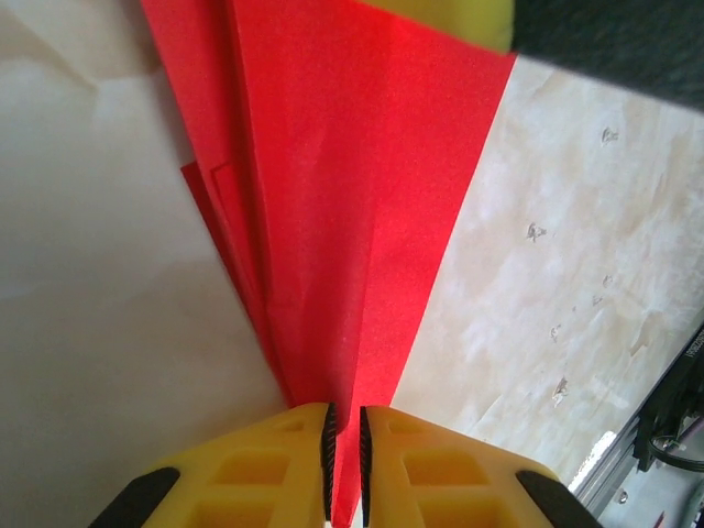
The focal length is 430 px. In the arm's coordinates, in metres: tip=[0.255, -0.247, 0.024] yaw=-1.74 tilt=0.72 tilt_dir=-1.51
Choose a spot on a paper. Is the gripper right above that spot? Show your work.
Paper: at (352, 220)
Where the gripper would land: (339, 418)
Error right in the picture ≈ 0.004 m
Error up in the picture ≈ 0.044 m
Picture right, in the arm's axes = (cos(yaw), sin(yaw)) = (cos(-1.74), sin(-1.74)) = (-0.168, -0.986)
Picture up, in the arm's axes = (-sin(yaw), cos(yaw)) = (0.986, -0.168)
Move = error right × picture right + error up × picture up = 0.004 × (-0.168, -0.986) + 0.044 × (0.986, -0.168) = (0.043, -0.011) m
Goal = tip + move = (0.255, -0.247) + (0.043, -0.011) = (0.298, -0.258) m
Distance to move = √(0.043² + (-0.011)²) = 0.044 m
Lined up (within 0.02 m)? 0.044 ≥ 0.02, so no
